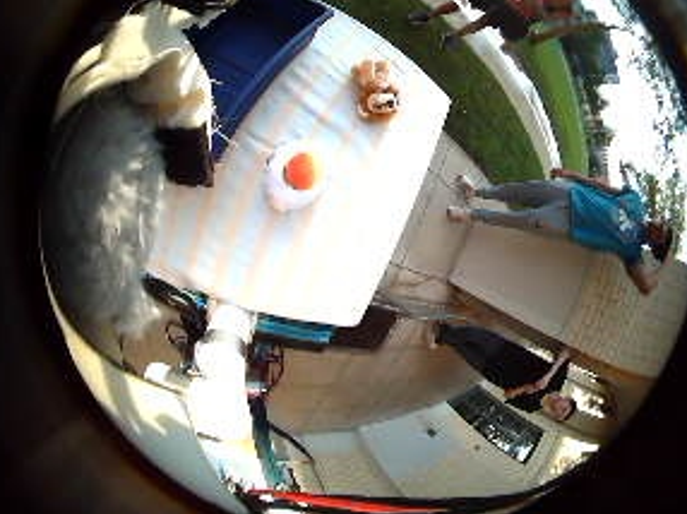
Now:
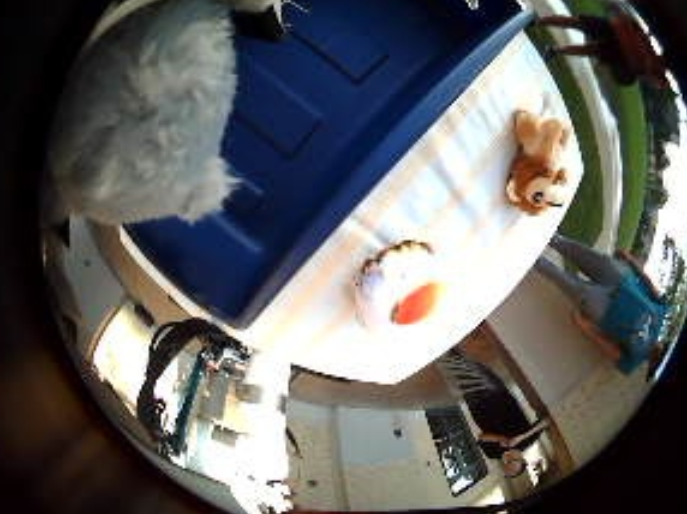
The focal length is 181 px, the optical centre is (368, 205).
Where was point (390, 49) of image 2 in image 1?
[270, 58]
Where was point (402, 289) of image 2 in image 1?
[286, 157]
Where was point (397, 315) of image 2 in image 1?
[288, 176]
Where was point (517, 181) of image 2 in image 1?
[362, 103]
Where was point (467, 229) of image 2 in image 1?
[338, 140]
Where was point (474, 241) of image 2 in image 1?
[348, 148]
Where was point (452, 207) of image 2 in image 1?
[322, 127]
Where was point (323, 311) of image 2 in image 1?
[254, 220]
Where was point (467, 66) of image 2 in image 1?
[284, 50]
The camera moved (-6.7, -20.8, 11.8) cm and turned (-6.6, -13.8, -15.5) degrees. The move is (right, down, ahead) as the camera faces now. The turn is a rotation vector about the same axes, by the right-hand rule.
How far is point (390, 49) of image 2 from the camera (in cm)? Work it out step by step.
In image 1: (270, 58)
Lens distortion: too large to triangulate
Depth by eye ~ 14.7 cm
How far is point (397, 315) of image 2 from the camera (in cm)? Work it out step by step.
In image 1: (288, 176)
Lens distortion: too large to triangulate
Depth by eye ~ 16.2 cm
